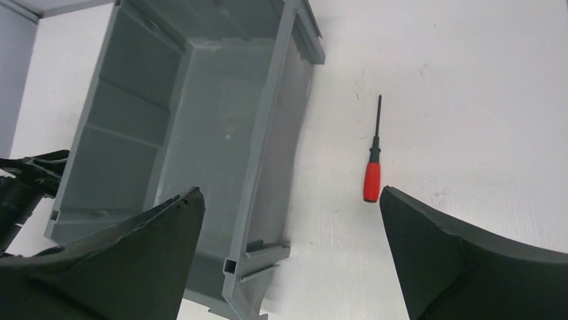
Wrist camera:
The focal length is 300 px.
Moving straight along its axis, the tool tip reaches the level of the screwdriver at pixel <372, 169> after 17.9 centimetres.
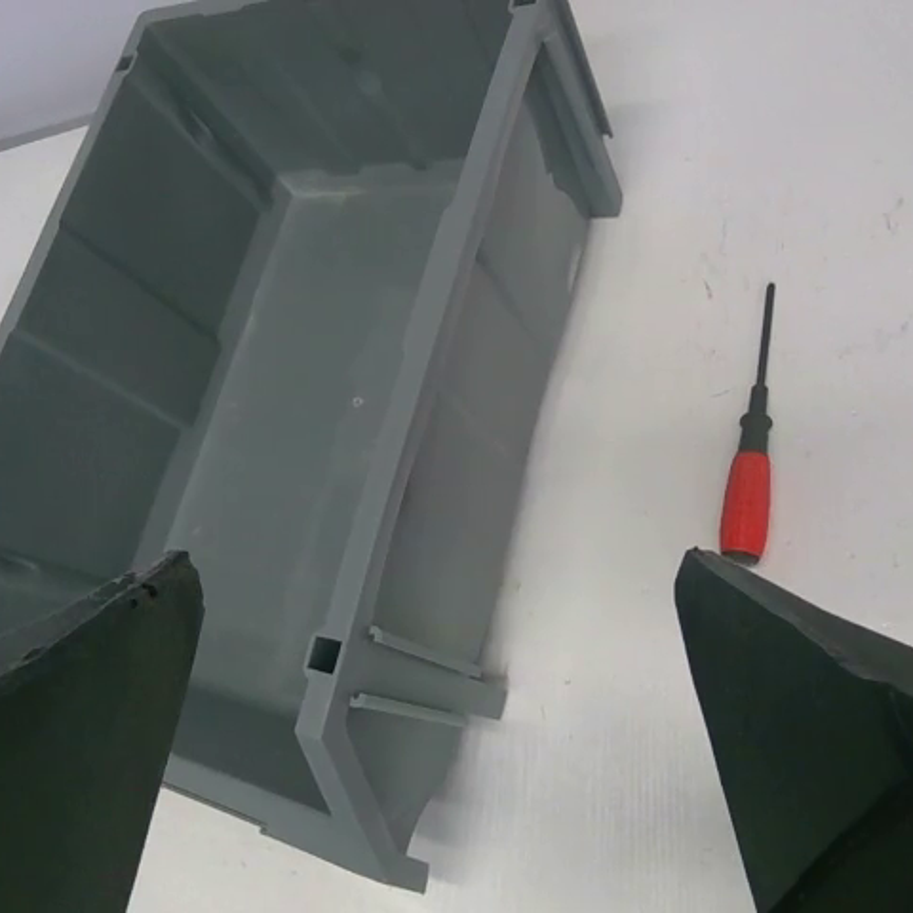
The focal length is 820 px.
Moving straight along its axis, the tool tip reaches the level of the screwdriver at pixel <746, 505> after 16.3 centimetres.
